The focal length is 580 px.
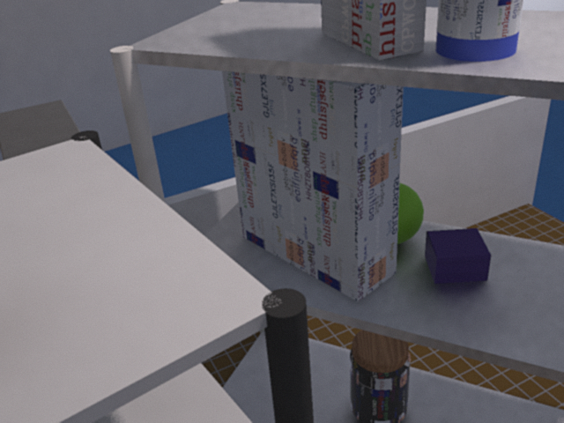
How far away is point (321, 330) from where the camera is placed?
873 millimetres

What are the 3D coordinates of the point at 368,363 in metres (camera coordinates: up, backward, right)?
(-0.170, -0.652, 0.097)

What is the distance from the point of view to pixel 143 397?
1.369 ft

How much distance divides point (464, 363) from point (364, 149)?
17.83 inches

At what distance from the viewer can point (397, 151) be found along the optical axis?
20.00 inches

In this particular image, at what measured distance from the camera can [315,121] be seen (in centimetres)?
49.0

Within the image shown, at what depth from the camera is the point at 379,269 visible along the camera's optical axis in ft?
1.82

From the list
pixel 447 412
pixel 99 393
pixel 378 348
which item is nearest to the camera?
pixel 99 393

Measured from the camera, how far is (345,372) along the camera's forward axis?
30.87 inches

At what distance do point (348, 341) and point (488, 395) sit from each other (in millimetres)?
204

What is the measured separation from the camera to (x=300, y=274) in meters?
0.59

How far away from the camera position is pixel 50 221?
0.37m

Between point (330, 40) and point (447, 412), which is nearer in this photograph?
point (330, 40)

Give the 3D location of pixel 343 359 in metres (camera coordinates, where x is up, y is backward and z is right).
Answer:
(-0.203, -0.805, 0.084)

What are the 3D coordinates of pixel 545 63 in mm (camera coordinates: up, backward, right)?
(98, -386, 174)

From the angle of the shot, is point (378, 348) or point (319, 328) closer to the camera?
point (378, 348)

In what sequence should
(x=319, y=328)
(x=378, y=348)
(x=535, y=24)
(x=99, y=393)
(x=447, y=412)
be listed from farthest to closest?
(x=319, y=328)
(x=447, y=412)
(x=378, y=348)
(x=535, y=24)
(x=99, y=393)

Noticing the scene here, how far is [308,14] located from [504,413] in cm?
52.1

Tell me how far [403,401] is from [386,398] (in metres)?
0.03

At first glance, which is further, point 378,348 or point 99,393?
point 378,348

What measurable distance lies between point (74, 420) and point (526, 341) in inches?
15.26

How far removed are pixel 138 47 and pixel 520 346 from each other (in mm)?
408

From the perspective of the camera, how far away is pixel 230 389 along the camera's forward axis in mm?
772
